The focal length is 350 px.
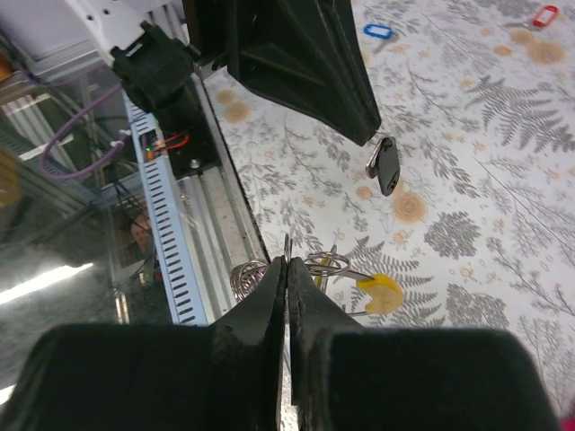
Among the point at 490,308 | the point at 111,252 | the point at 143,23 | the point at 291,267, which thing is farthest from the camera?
the point at 111,252

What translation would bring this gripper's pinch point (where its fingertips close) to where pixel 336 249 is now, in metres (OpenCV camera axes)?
(0.055, 0.017, 0.273)

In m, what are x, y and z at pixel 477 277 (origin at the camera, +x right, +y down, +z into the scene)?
(0.205, 0.064, 0.384)

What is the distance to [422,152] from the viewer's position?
0.457m

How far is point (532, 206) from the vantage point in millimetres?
406

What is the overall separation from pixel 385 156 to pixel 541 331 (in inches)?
11.90

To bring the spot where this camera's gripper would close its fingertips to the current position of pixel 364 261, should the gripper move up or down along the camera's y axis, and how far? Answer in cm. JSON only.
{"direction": "down", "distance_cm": 3.1}

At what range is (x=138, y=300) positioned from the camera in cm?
43.5

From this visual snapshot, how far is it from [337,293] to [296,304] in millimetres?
318

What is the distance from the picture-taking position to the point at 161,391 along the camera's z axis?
3.1 centimetres

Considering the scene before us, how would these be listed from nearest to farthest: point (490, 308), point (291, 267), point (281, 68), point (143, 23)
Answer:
1. point (291, 267)
2. point (281, 68)
3. point (490, 308)
4. point (143, 23)

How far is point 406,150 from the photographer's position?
0.462 m

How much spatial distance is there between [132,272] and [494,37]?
2.014ft

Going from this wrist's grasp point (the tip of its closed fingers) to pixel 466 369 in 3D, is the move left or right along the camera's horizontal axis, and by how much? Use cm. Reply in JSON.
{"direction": "right", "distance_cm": 1.7}

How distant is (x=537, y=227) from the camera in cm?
39.5

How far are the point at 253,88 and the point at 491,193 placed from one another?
34.9 cm

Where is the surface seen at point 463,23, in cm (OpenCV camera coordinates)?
(26.6, -30.3, 53.6)

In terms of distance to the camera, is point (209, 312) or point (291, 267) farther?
point (209, 312)

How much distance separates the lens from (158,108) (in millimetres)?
460

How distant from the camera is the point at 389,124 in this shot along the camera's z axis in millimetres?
483

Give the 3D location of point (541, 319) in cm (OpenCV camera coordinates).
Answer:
(25.8, 10.2, 35.8)

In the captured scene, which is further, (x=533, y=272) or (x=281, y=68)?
(x=533, y=272)

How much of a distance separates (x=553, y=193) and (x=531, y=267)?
99mm

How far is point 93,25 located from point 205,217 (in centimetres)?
24.8

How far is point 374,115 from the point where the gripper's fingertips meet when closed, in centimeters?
8.9

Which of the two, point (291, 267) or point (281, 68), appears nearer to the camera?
point (291, 267)

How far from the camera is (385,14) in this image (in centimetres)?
57.0
